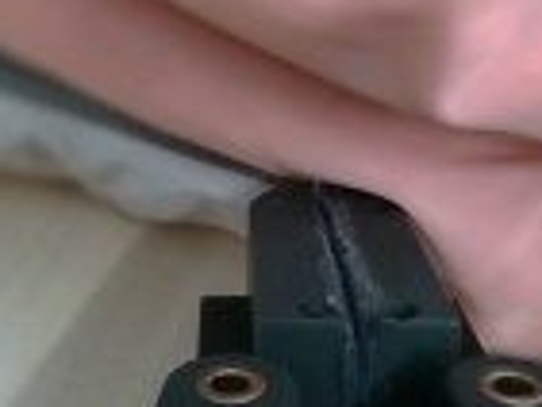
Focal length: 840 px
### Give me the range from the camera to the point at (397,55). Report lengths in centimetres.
~8.3 centimetres

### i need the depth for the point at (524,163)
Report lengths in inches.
~3.9 inches

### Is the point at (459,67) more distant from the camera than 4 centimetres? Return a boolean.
True

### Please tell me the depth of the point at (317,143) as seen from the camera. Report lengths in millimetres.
~97 millimetres

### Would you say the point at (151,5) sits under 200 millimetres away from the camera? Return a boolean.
True

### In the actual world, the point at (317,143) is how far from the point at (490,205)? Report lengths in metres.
~0.022 metres

